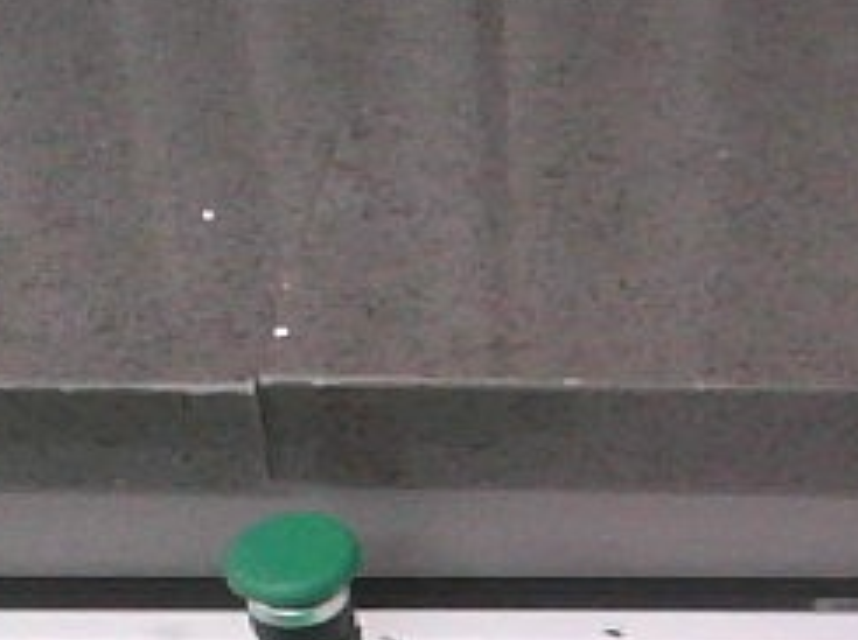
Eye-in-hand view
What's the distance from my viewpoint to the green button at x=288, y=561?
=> 49 cm
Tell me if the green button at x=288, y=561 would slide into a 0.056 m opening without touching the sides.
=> Yep
